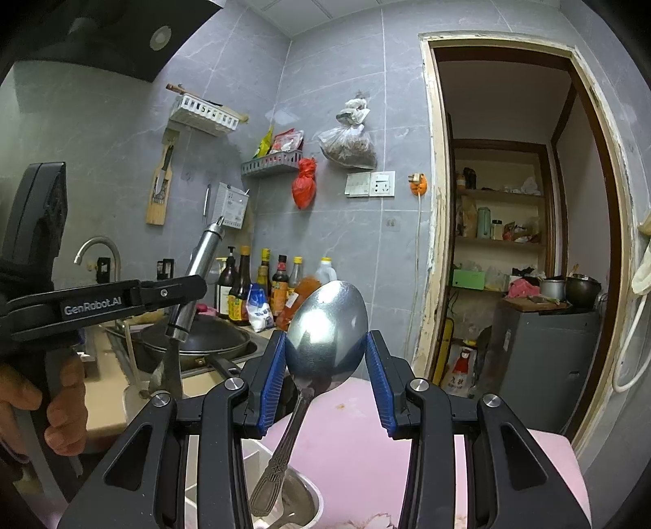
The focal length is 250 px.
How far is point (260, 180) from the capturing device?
3.417 ft

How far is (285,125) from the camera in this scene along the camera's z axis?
3.235ft

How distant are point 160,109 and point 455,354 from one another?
6.975 feet

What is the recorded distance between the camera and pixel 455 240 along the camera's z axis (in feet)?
5.820

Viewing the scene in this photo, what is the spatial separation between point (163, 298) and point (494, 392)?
1288 mm

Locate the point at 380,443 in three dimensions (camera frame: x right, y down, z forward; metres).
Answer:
(0.078, 0.235, 0.278)

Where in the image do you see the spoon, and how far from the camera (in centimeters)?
(326, 330), 11.6 centimeters

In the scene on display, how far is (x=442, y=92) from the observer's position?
0.662 metres

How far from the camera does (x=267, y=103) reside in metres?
1.004

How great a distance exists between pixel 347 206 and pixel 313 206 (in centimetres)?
13.8

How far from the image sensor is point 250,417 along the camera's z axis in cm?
6.6

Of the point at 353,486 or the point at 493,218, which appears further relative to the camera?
the point at 493,218

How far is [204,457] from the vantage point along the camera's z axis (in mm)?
45

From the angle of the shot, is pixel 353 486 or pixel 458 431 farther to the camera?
pixel 353 486

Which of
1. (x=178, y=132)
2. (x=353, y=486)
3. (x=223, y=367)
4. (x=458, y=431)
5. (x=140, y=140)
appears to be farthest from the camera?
(x=178, y=132)

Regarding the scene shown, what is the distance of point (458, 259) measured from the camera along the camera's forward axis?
1.770 meters

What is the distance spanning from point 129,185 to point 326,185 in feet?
2.257

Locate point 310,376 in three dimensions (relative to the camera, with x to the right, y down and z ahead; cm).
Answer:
(-0.6, 4.8, 10.8)
